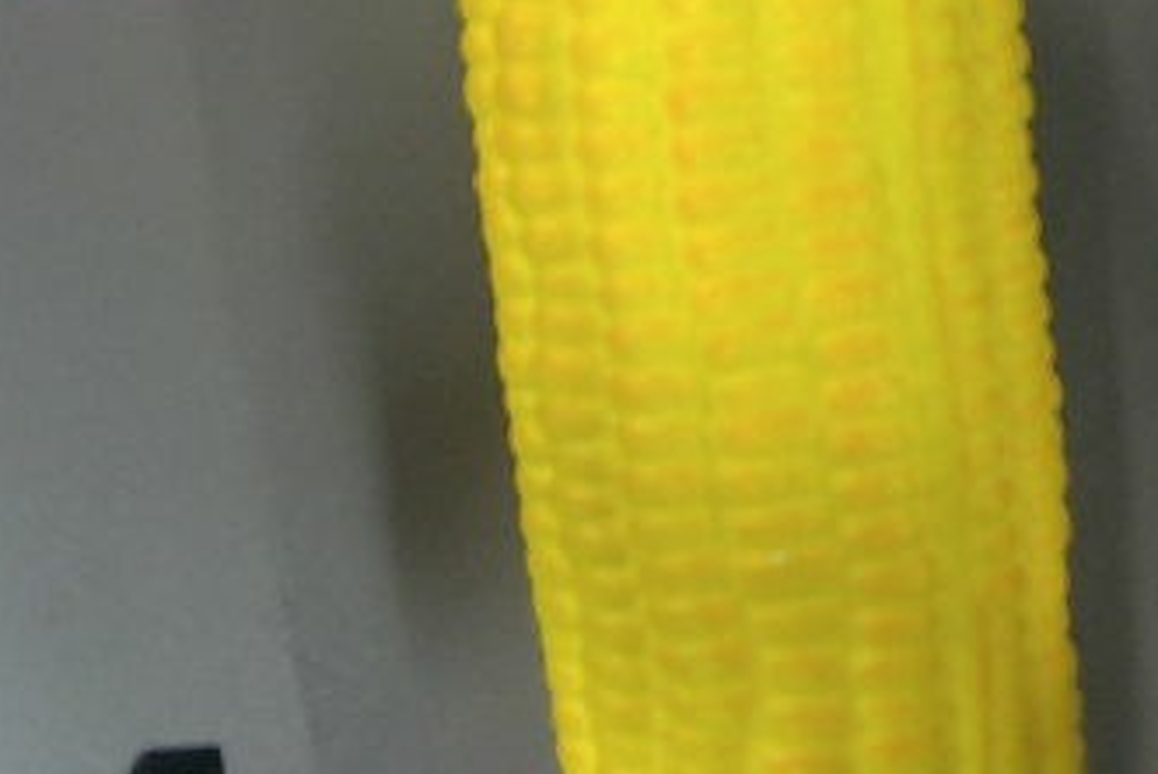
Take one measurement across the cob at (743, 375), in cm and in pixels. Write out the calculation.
Actual size ≈ 4.8 cm
Opposite edges: (509, 398), (1052, 347)
Size in pixels = √((1052 − 509)² + (398 − 347)²) = 545 px
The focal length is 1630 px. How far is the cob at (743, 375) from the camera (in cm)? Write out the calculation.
Distance from the camera = focal length × actual size ÷ size in pixels = 1630 × 4.8 ÷ 545 = 14.4 cm
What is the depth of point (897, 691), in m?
0.135
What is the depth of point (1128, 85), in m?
0.176
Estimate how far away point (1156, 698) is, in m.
0.179
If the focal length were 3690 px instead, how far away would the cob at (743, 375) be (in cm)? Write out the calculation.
Distance from the camera = focal length × actual size ÷ size in pixels = 3690 × 4.8 ÷ 545 = 32.5 cm
